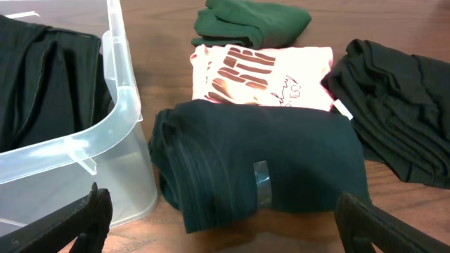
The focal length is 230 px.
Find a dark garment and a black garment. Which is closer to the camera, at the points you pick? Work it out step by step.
Dark garment: at (256, 25), depth ≈ 30.9 cm
Black garment: at (213, 138), depth ≈ 21.5 cm
Compare the depths: 21.5 < 30.9
Answer: black garment
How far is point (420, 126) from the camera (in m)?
0.224
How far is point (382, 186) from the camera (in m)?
0.224
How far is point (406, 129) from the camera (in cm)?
22.6
